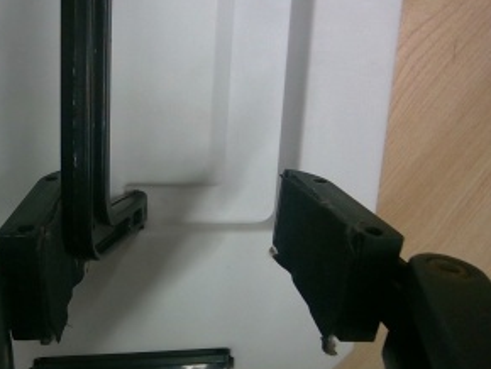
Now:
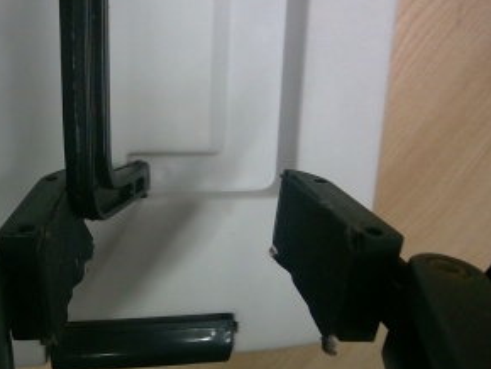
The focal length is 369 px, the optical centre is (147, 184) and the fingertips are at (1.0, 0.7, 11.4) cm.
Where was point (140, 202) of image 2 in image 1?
[137, 234]
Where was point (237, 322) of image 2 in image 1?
[233, 357]
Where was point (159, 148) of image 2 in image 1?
[158, 178]
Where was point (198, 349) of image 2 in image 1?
out of view
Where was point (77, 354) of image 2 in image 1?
out of view
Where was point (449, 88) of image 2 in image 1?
[445, 121]
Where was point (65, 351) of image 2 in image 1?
out of view
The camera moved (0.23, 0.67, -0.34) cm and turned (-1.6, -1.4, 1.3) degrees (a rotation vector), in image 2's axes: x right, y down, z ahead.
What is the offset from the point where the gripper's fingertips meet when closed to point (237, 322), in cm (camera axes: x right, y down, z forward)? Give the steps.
Match in image 1: (233, 357)
Lens distortion: small
Corrected for the turn = (233, 357) rotated by (1.6, 1.4, -1.3) degrees = (245, 344)
Parallax in y = 344 − 322 = 22 px
Pixels from centre = 344 − 184 = 160 px
Depth = (focal length × move down − pixels from centre × move ahead) / parallax = (369 × 0.67 − 160 × (-0.34)) / 22 = (247.23 − (-54.4)) / 22 = 301.63 / 22 = 13.7 cm
Right of the camera = (x − centre x) × depth / focal length = (237 − 147) × 13.7 / 369 = 3.3 cm
Down from the camera = (y − centre y) × depth / focal length = (322 − 184) × 13.7 / 369 = 5.1 cm
Offset = (right, down, depth) − fingertips = (3.3, 5.1, 13.7) − (1.0, 0.7, 11.4) = (2.3, 4.4, 2.3) cm
Is that point where the fingertips would close? no
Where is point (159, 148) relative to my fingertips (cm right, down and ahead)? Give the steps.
Match in image 1: (158, 178)
Lens distortion: small
Corrected for the turn = (158, 178) rotated by (1.6, 1.4, -1.3) degrees = (167, 167)
Parallax in y = 167 − 148 = 19 px
Pixels from centre = 167 − 184 = -17 px
Depth = (focal length × move down − pixels from centre × move ahead) / parallax = (369 × 0.67 − (-17) × (-0.34)) / 19 = (247.23 − 5.78) / 19 = 241.45 / 19 = 12.7 cm
Right of the camera = (x − centre x) × depth / focal length = (159 − 147) × 12.7 / 369 = 0.4 cm
Down from the camera = (y − centre y) × depth / focal length = (148 − 184) × 12.7 / 369 = -1.2 cm
Offset = (right, down, depth) − fingertips = (0.4, -1.2, 12.7) − (1.0, 0.7, 11.4) = (-0.6, -1.9, 1.3) cm
Is that point where the fingertips would close? no
